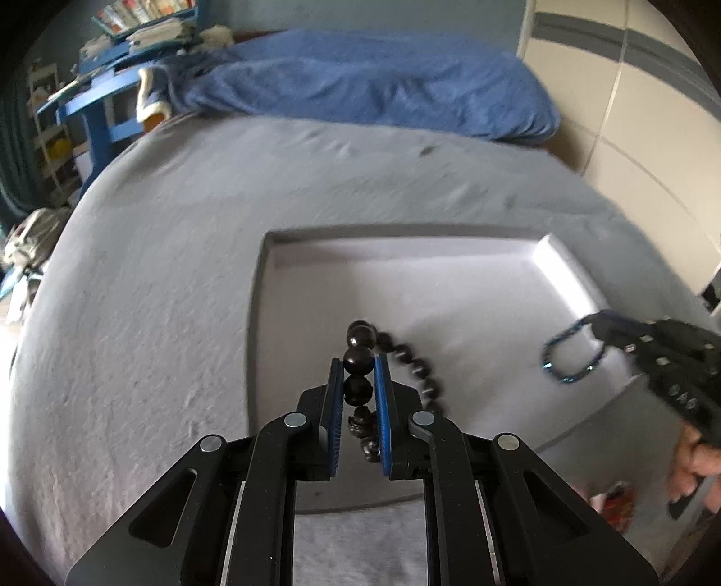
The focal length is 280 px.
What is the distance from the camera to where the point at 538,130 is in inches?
25.62

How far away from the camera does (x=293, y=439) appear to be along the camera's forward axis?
0.068 metres

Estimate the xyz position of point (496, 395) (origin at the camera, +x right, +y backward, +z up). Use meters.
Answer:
(0.092, -0.164, -0.066)

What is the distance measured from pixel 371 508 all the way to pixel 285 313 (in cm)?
14.0

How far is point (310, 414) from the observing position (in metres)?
0.081

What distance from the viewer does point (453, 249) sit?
0.245 meters

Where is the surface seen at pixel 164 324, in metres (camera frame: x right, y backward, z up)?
(-0.150, -0.173, -0.020)

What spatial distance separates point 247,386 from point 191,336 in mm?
85

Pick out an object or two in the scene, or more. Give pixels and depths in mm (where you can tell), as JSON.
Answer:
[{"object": "grey bed cover", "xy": [135, 316], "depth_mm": 172}, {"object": "shallow white foam tray", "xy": [559, 266], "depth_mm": 240}, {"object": "finer blue beaded bracelet", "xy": [570, 356]}]

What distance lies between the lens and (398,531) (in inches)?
4.21

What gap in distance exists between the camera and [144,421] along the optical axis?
123 mm

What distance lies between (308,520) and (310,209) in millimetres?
284

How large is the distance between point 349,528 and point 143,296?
0.759 ft

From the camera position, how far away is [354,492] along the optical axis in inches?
4.71

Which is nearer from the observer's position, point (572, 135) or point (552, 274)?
point (552, 274)

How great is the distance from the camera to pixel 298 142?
17.62 inches

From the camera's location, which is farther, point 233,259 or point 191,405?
point 233,259

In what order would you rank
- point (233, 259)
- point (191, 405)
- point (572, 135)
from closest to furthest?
point (191, 405) < point (233, 259) < point (572, 135)
